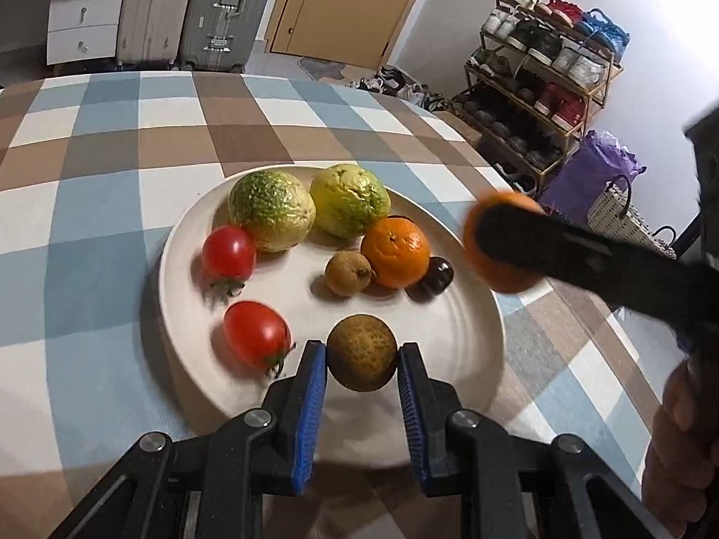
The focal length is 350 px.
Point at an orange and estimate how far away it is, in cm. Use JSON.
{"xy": [394, 247], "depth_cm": 20.0}
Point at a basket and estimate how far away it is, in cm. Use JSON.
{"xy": [612, 216], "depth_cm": 86.9}
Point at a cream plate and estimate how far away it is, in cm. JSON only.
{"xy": [457, 329], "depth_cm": 21.9}
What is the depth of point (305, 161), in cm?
29.9
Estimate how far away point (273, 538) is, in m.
0.107
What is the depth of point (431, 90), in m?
2.133
